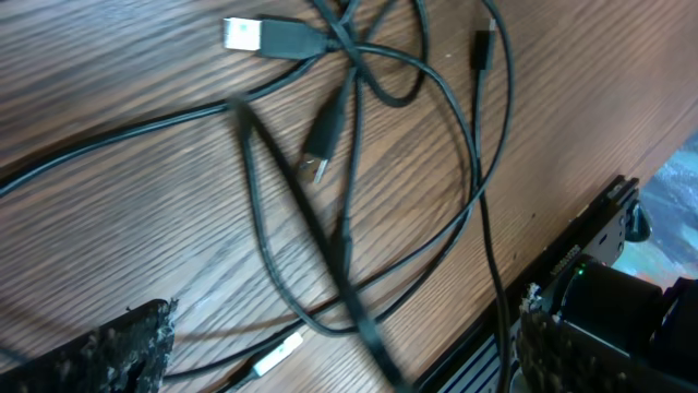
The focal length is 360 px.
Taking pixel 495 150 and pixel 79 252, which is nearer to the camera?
pixel 79 252

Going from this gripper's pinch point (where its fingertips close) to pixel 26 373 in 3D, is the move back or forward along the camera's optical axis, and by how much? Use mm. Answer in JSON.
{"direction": "back", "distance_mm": 38}

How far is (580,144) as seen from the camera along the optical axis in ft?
1.08

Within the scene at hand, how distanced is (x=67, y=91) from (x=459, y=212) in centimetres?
22.8

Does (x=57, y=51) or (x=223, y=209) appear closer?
(x=57, y=51)

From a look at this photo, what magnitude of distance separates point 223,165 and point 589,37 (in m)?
0.31

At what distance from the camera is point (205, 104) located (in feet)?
0.49

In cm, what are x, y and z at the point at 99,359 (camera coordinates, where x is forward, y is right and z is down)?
(6.9, -4.9, 3.2)

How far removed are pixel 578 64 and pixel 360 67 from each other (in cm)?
21.9

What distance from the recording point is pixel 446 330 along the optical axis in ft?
0.97

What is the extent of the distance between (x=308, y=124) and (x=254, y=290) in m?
0.09

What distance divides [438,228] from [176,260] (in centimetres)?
17.1

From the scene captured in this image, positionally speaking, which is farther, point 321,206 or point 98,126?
point 321,206

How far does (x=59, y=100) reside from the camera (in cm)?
12.4

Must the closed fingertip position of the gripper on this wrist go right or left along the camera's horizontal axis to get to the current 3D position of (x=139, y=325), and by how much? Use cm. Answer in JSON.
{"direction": "left", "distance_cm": 4.7}

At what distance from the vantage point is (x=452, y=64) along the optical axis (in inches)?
8.53

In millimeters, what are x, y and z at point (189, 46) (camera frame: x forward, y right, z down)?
(140, -64, -60)

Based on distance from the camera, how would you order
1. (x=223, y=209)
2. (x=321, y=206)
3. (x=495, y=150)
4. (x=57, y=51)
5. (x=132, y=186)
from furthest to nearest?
(x=495, y=150) > (x=321, y=206) > (x=223, y=209) > (x=132, y=186) > (x=57, y=51)

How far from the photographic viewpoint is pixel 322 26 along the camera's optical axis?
0.17 metres

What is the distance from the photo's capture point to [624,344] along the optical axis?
10.42 inches

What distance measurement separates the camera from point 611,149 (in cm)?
36.8

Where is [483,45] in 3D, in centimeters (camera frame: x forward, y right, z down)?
(21.8, 8.2, -9.4)

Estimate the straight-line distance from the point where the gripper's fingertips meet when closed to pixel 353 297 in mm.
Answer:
135

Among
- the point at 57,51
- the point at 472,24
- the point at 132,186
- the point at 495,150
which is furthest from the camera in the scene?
the point at 495,150

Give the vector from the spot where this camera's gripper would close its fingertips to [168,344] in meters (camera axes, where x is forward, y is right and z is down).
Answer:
(0.000, -0.048, 0.006)

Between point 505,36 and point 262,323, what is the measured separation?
232mm

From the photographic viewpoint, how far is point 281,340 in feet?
0.66
